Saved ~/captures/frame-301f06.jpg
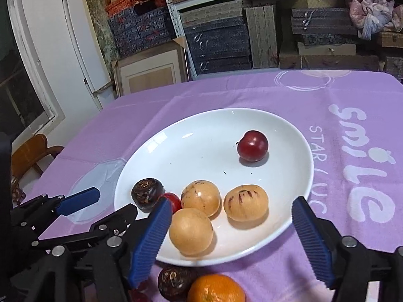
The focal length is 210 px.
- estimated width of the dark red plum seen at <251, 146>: 42 mm.
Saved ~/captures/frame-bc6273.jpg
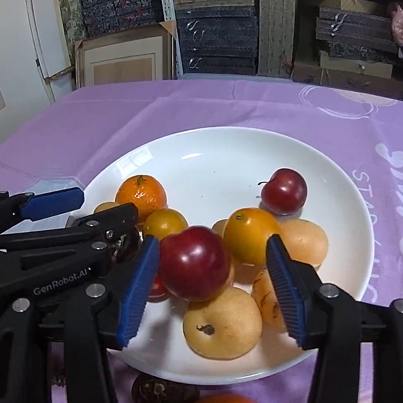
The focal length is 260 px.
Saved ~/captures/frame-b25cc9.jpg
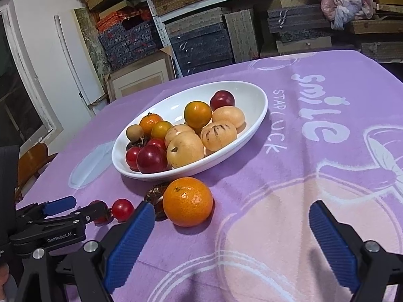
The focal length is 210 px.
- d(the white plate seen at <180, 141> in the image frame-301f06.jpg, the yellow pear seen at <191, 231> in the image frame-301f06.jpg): 196 mm.
